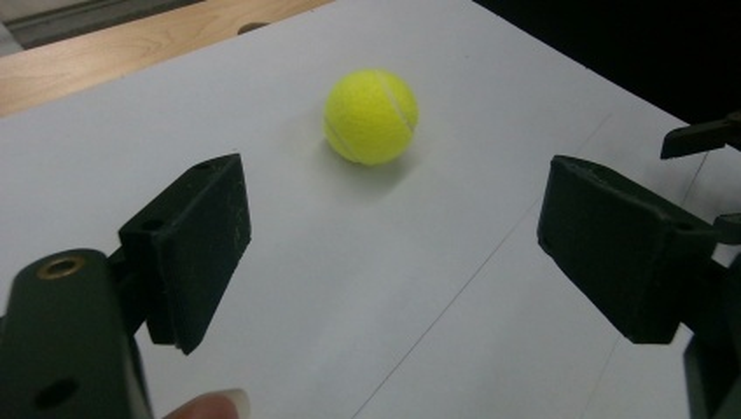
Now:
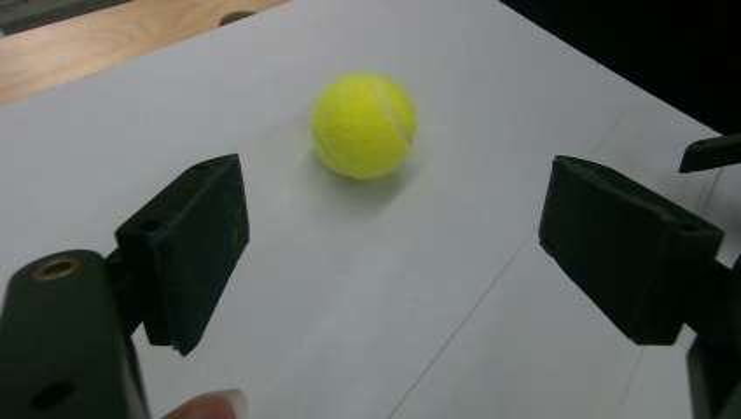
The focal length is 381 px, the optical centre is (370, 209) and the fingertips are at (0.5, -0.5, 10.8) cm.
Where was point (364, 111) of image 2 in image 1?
[371, 101]
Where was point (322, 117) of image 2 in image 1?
[334, 107]
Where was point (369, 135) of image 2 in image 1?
[376, 121]
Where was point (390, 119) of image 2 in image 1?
[394, 108]
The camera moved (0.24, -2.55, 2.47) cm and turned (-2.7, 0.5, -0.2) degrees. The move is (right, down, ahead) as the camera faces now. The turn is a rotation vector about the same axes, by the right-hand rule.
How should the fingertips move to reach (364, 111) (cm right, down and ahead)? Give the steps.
Match in image 1: (371, 101)
Lens distortion: small
With the camera's turn undone = (371, 101) rotated by (2.7, -0.5, 0.2) degrees = (368, 81)
Parallax in y = 81 - 111 = -30 px
Pixels from centre = 81 - 209 = -128 px
Depth = (focal length * move down - pixels from centre * move ahead) / parallax = (381 * (-2.55) - (-128) * 2.47) / (-30) = (-971.55 - (-316.16)) / (-30) = -655.39 / (-30) = 21.8 cm
Right of the camera = (x - centre x) * depth / focal length = (364 - 370) * 21.8 / 381 = -0.3 cm
Down from the camera = (y - centre y) * depth / focal length = (111 - 209) * 21.8 / 381 = -5.6 cm
Offset = (right, down, depth) - fingertips = (-0.3, -5.6, 21.8) - (0.5, -0.5, 10.8) = (-0.8, -5.1, 11.0) cm
Is that point where the fingertips would close? no
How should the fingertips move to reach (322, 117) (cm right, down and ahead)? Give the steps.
Match in image 1: (334, 107)
Lens distortion: small
With the camera's turn undone = (334, 107) rotated by (2.7, -0.5, 0.2) degrees = (331, 87)
Parallax in y = 87 - 117 = -30 px
Pixels from centre = 87 - 209 = -122 px
Depth = (focal length * move down - pixels from centre * move ahead) / parallax = (381 * (-2.55) - (-122) * 2.47) / (-30) = (-971.55 - (-301.34)) / (-30) = -670.21 / (-30) = 22.3 cm
Right of the camera = (x - centre x) * depth / focal length = (322 - 370) * 22.3 / 381 = -2.8 cm
Down from the camera = (y - centre y) * depth / focal length = (117 - 209) * 22.3 / 381 = -5.4 cm
Offset = (right, down, depth) - fingertips = (-2.8, -5.4, 22.3) - (0.5, -0.5, 10.8) = (-3.3, -4.9, 11.5) cm
Is that point where the fingertips would close? no
